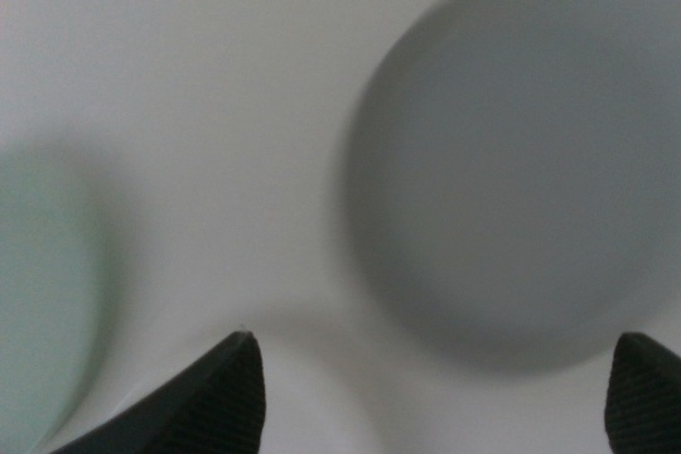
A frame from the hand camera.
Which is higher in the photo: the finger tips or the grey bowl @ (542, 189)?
The grey bowl @ (542, 189) is higher in the photo.
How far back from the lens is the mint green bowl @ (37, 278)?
I'd say 0.350 m.
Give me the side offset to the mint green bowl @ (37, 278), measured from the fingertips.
For the mint green bowl @ (37, 278): 0.231 m left.
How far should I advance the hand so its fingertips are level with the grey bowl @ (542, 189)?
0.159 m ahead.
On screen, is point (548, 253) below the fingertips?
No.
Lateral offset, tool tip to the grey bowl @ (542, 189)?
Roughly 0.058 m right for the grey bowl @ (542, 189).
